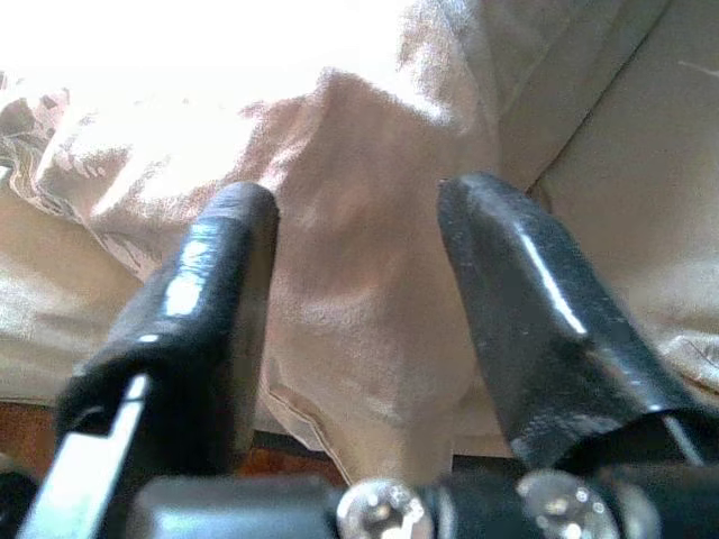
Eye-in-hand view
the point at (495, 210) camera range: 7.2 cm
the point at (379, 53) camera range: 12.4 cm
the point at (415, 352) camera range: 13.6 cm
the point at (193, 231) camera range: 7.0 cm
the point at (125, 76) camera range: 14.4 cm
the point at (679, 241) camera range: 21.8 cm
